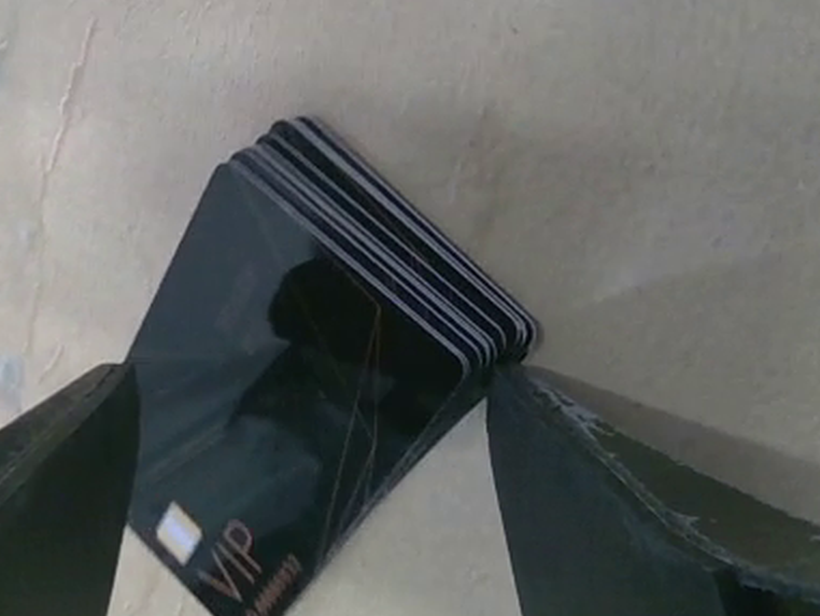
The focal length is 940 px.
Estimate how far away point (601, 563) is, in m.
0.09
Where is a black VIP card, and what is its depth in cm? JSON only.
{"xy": [302, 373], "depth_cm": 16.0}
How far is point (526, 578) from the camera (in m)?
0.12
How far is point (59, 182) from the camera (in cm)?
19.8
